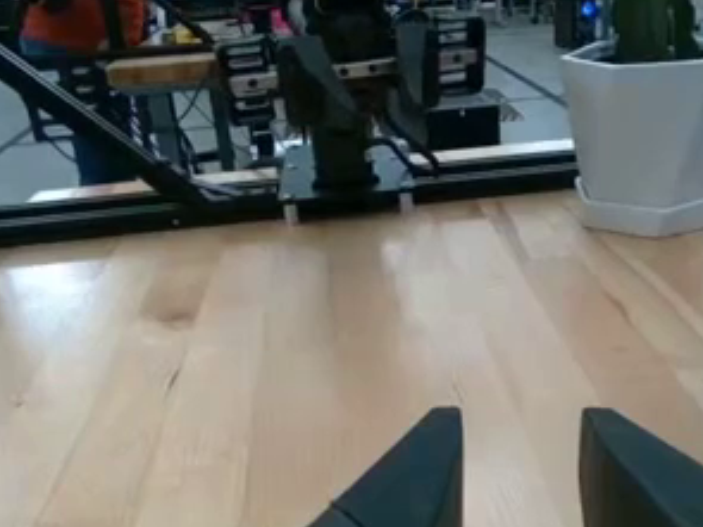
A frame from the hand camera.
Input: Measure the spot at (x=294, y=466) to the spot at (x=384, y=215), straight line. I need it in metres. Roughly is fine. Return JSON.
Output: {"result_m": 0.39}
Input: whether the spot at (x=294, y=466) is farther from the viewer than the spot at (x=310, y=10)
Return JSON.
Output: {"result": false}
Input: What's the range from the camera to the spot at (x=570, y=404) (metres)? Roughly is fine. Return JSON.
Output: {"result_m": 0.40}
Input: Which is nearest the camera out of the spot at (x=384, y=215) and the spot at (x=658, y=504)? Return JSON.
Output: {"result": "spot at (x=658, y=504)"}
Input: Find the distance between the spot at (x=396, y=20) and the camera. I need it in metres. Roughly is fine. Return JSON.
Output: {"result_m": 0.56}
